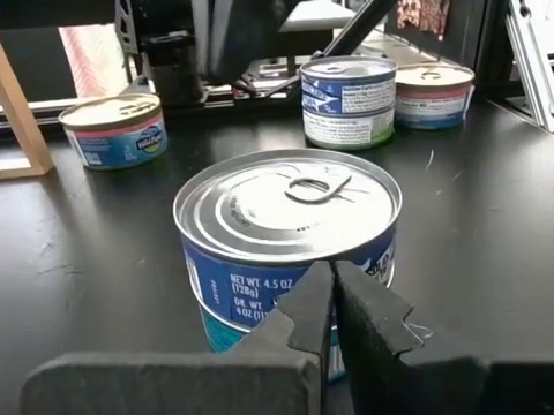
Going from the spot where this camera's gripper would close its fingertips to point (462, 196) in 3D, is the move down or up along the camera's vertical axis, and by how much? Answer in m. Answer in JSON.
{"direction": "up", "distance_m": 0.028}

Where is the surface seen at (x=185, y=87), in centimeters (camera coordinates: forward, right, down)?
(41.5, -10.0, -13.2)

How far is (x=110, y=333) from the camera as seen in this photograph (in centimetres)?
17.5

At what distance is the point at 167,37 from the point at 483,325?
0.378 meters

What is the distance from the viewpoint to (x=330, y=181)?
5.37 inches

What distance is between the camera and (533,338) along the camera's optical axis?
0.150m

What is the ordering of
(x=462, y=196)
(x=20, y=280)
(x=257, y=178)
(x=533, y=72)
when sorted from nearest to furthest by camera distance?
(x=257, y=178) → (x=20, y=280) → (x=462, y=196) → (x=533, y=72)

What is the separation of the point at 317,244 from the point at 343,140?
225mm

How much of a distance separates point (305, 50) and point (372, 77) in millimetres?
451

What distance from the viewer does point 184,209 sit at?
12.9 centimetres

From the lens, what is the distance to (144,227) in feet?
0.818

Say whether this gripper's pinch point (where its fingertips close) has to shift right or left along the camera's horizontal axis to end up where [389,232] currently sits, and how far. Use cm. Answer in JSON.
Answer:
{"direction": "right", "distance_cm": 1.9}

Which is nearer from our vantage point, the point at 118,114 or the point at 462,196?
the point at 462,196

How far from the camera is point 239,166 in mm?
150

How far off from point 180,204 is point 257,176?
3.1cm

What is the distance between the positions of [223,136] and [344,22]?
44.8cm

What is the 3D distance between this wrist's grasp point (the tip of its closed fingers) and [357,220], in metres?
0.021

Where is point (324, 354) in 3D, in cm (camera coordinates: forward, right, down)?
(6.2, 0.8, 2.5)

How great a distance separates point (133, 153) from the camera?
0.331 m

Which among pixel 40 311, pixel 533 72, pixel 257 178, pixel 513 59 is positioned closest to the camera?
pixel 257 178

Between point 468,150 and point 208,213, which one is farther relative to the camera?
point 468,150

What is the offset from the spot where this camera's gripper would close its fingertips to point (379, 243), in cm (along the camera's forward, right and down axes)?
(0.5, 1.5, -0.9)

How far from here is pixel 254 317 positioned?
115 millimetres

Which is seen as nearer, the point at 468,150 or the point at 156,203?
the point at 156,203

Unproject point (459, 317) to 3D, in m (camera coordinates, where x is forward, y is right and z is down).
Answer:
(0.164, 0.083, 0.050)

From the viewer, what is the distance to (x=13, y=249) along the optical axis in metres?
0.242

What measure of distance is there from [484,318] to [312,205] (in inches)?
4.02
